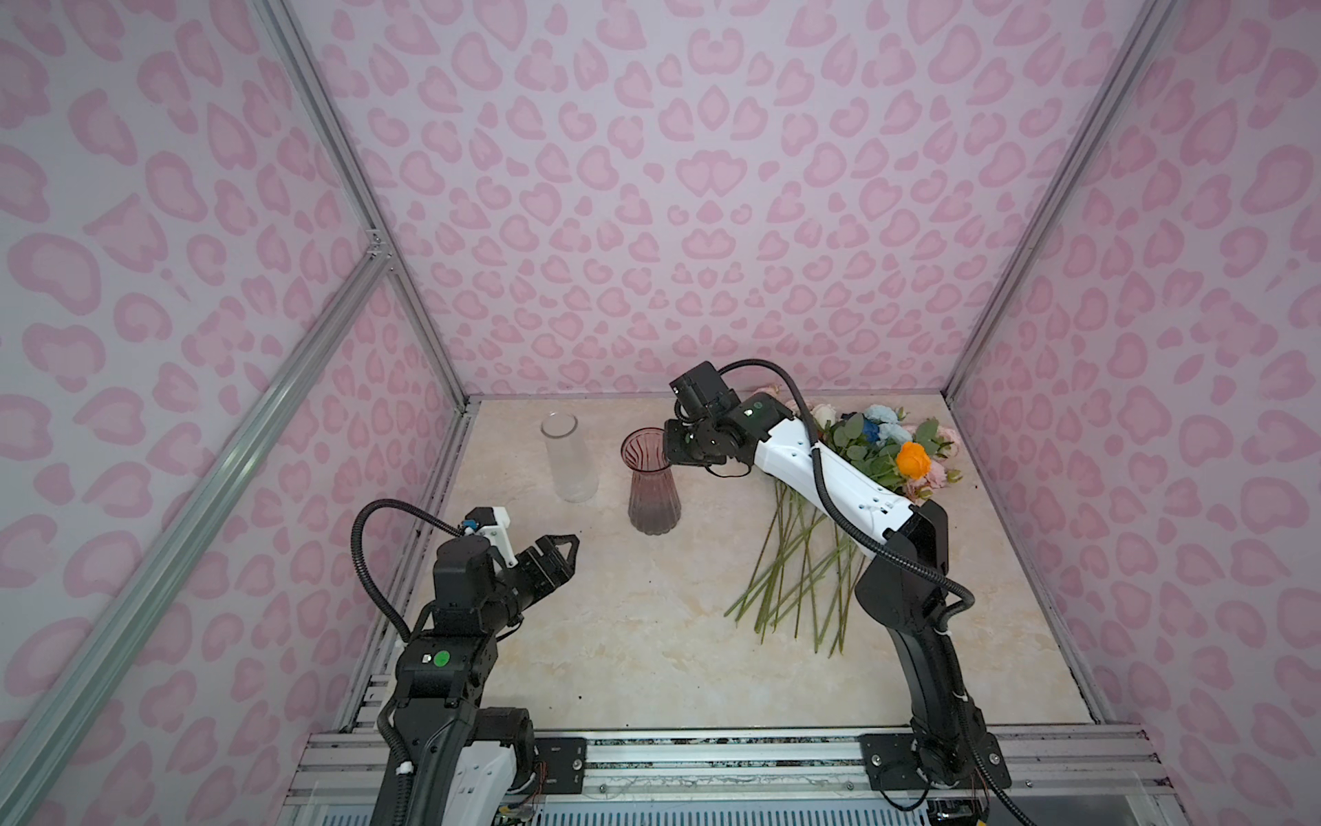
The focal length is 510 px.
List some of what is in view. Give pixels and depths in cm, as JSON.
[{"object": "tall clear ribbed glass vase", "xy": [559, 425], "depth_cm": 92.1}, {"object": "aluminium frame post", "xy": [995, 314], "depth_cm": 106.6}, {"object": "aluminium frame corner post", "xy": [336, 142], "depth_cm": 80.7}, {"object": "aluminium diagonal frame bar", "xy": [166, 551], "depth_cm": 54.1}]
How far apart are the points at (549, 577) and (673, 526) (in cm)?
36.9
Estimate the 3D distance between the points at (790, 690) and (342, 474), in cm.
82.1
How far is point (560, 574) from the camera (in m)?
0.673
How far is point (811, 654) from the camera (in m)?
0.854
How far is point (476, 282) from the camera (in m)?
1.038
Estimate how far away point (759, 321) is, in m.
1.118
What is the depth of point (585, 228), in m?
0.963
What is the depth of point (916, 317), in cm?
111.8
